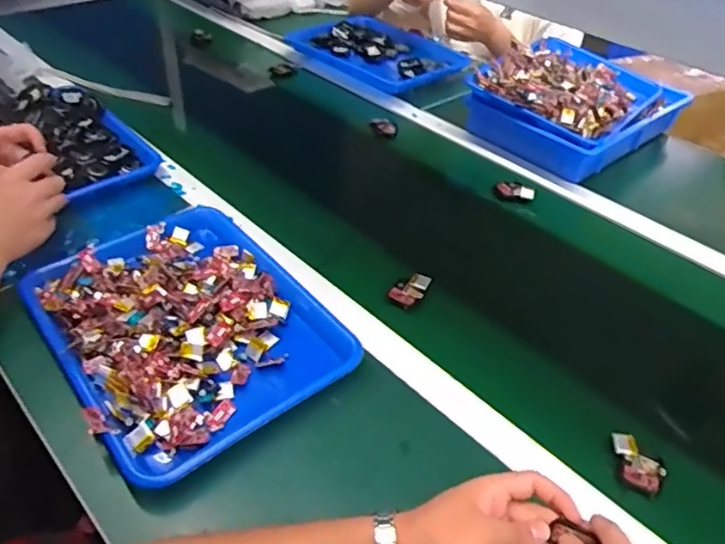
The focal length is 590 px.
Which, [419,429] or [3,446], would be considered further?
[3,446]

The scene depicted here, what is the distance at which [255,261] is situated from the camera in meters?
0.690

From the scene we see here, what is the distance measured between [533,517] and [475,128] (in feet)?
2.312

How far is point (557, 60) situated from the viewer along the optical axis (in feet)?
3.409

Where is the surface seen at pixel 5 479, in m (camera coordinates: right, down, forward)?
(-0.437, 0.254, 0.716)

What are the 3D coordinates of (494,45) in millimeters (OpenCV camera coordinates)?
(258, -444, 1156)

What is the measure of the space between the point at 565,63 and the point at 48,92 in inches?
34.31

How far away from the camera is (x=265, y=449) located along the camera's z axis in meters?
0.531

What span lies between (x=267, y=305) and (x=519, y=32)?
0.916 meters

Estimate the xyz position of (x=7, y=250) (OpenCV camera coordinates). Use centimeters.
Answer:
(-37.2, -2.2, 61.3)

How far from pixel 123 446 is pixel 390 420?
0.238 metres

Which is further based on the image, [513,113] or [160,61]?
[160,61]

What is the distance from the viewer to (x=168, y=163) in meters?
0.855

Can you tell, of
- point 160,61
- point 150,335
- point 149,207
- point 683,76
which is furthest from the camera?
point 683,76

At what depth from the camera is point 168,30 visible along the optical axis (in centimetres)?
152.5

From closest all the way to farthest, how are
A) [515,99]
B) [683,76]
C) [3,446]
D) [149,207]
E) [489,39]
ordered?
[3,446]
[149,207]
[515,99]
[489,39]
[683,76]

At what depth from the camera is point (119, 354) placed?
1.863 feet

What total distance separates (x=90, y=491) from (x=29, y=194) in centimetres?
37.8

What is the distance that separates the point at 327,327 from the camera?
629 mm

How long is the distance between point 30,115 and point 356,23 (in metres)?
0.670

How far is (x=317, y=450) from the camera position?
0.536 meters

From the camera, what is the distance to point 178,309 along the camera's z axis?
0.613m

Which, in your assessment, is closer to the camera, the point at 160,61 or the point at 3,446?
the point at 3,446
